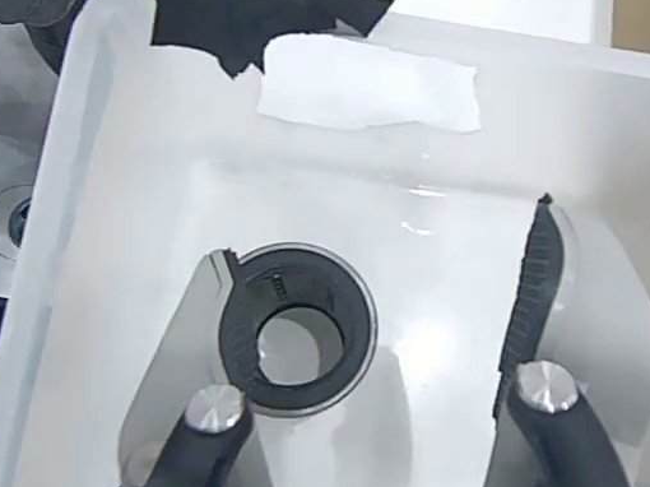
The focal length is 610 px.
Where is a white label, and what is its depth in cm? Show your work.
Pixel: (365, 100)
Edge pixels: (263, 74), (477, 99)
Size in pixels = sqrt((477 - 263)^2 + (99 - 74)^2) = 215 px
Physical size ≈ 7.1 cm
Distance = focal length * physical size / size in pixels = 610 * 7.1 / 215 = 20.1 cm
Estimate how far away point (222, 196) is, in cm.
25.6
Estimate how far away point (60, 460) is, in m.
0.22
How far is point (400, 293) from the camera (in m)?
0.26
